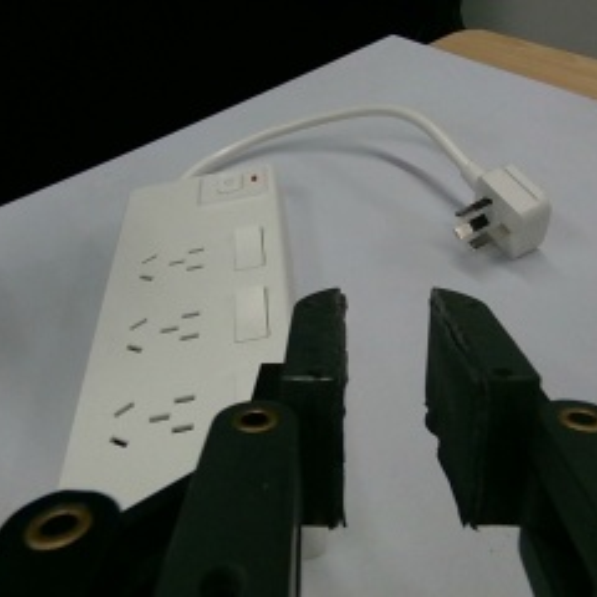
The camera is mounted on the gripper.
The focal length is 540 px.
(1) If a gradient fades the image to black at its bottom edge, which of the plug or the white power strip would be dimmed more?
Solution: the white power strip
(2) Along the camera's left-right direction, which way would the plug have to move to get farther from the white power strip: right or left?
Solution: right
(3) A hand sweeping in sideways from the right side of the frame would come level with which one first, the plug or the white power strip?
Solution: the plug
